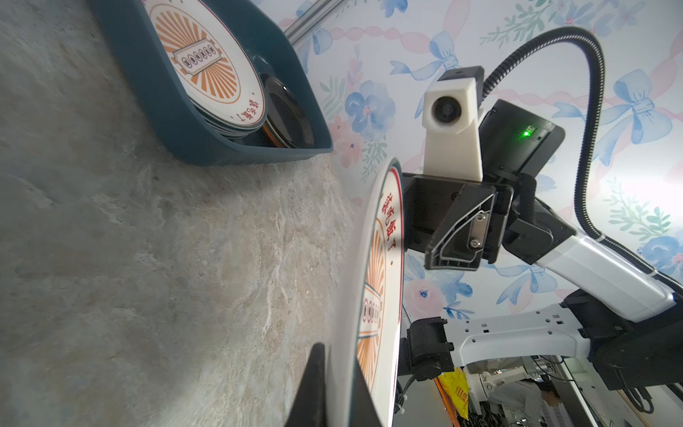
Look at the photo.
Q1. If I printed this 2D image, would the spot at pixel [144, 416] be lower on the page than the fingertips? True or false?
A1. True.

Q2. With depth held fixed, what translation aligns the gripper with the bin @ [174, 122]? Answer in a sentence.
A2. The move is 14.7 cm left and 6.3 cm up.

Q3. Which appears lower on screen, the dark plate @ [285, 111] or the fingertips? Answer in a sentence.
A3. The fingertips are lower in the image.

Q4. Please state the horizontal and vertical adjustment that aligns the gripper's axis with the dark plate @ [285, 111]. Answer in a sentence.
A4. You'd go 9.9 cm left and 5.1 cm up.

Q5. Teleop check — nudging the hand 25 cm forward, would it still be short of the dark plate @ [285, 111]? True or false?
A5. true

